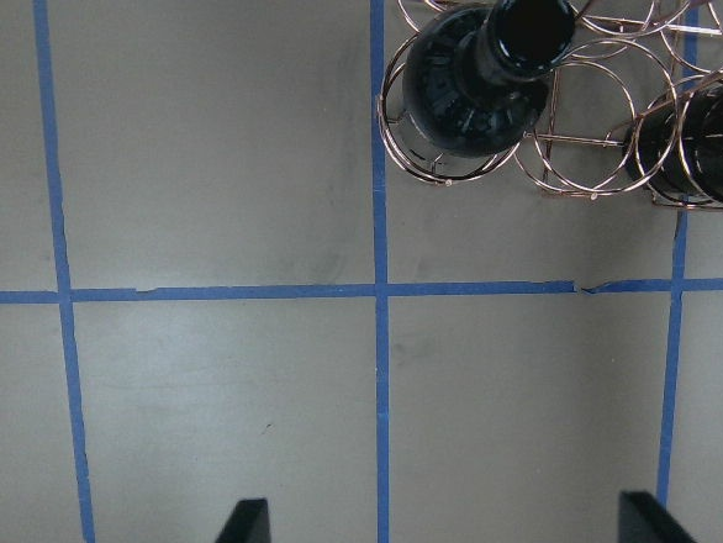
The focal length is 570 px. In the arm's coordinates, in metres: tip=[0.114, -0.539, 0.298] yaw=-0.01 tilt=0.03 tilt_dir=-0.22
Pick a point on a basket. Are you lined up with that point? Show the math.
Basket: at (581, 124)
Where the gripper would land: (402, 332)
Gap right in the image ≈ 0.139 m
Gap up in the image ≈ 0.158 m
Image right, in the arm's axes = (cos(yaw), sin(yaw)) = (cos(-0.01), sin(-0.01)) = (1.000, -0.010)
Image up, in the arm's axes = (-sin(yaw), cos(yaw)) = (0.010, 1.000)
Move = gap right * image right + gap up * image up = 0.139 * (1.000, -0.010) + 0.158 * (0.010, 1.000) = (0.141, 0.157) m
Goal = tip + move = (0.114, -0.539) + (0.141, 0.157) = (0.255, -0.382) m
Distance to move = sqrt(0.141^2 + 0.157^2) = 0.211 m
Lined up (within 0.02 m)? 0.211 >= 0.02, so no
